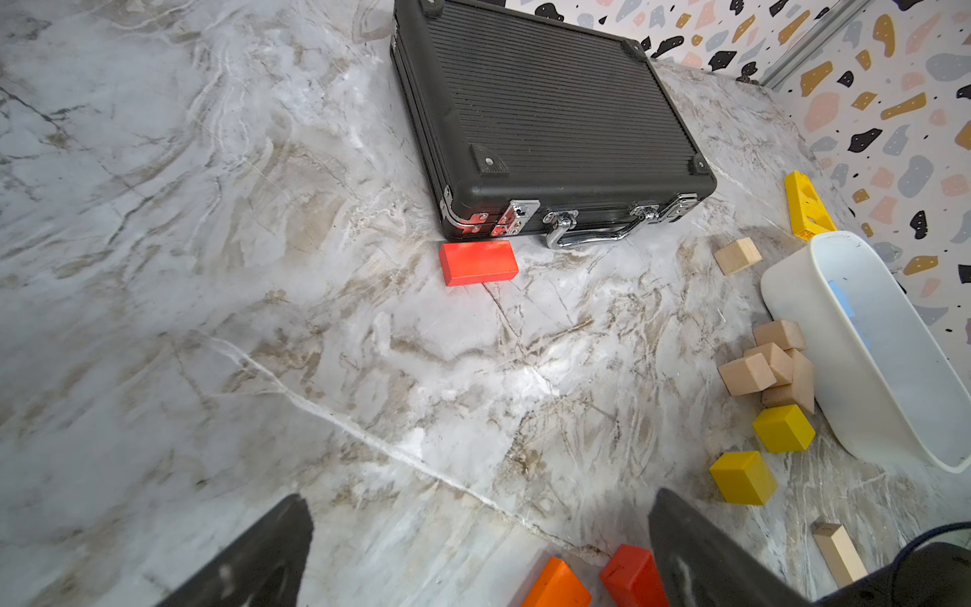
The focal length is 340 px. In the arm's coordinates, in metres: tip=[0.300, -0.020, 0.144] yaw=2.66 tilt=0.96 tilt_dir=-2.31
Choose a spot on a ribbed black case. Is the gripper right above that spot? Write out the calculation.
Ribbed black case: at (551, 129)
Going straight down, the gripper lands at: (405, 498)
Offset right in the image ≈ 0.088 m
Offset up in the image ≈ 0.259 m
Image right, in the arm's axes = (cos(yaw), sin(yaw)) = (cos(2.66), sin(2.66)) = (-0.886, 0.463)
Image up, in the arm's axes = (-sin(yaw), cos(yaw)) = (-0.463, -0.886)
Move = offset right × image right + offset up × image up = 0.088 × (-0.886, 0.463) + 0.259 × (-0.463, -0.886) = (-0.198, -0.189) m
Target = tip + move = (0.300, -0.020) + (-0.198, -0.189) = (0.102, -0.209) m
Distance to move = √((-0.198)² + (-0.189)²) = 0.274 m
Lined up (within 0.02 m)? 0.274 ≥ 0.02, so no
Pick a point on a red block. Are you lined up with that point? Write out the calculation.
Red block: at (628, 576)
Going straight down, the gripper lands at: (405, 498)
Offset right in the image ≈ 0.143 m
Offset up in the image ≈ -0.044 m
Image right, in the arm's axes = (cos(yaw), sin(yaw)) = (cos(2.66), sin(2.66)) = (-0.886, 0.463)
Image up, in the arm's axes = (-sin(yaw), cos(yaw)) = (-0.463, -0.886)
Move = offset right × image right + offset up × image up = 0.143 × (-0.886, 0.463) + (-0.044) × (-0.463, -0.886) = (-0.106, 0.105) m
Target = tip + move = (0.300, -0.020) + (-0.106, 0.105) = (0.194, 0.085) m
Distance to move = √((-0.106)² + 0.105²) = 0.149 m
Lined up (within 0.02 m)? 0.149 ≥ 0.02, so no
